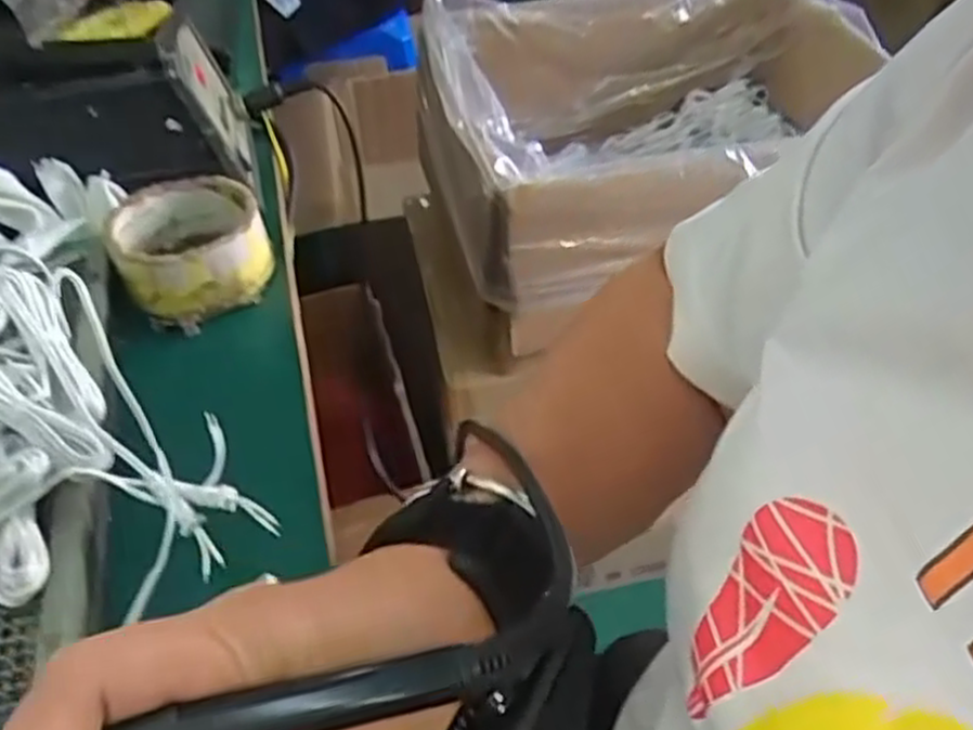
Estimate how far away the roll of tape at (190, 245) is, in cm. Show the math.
Opposite edges: (123, 281), (261, 214)
Real span ≈ 8.8 cm
Apparent span = √((261 − 123)² + (281 − 214)²) = 153 px
Focal length ≈ 830 px
Depth = focal length × real span / apparent span = 830 × 8.8 / 153 = 47.7 cm
